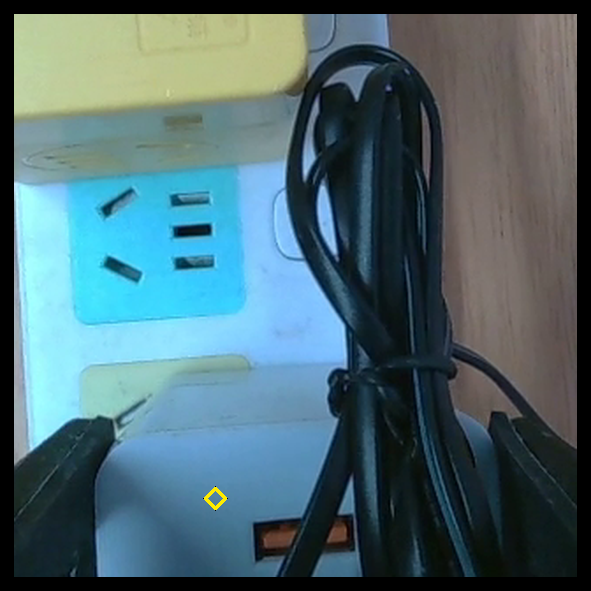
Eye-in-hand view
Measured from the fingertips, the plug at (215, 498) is 1.6 cm away.
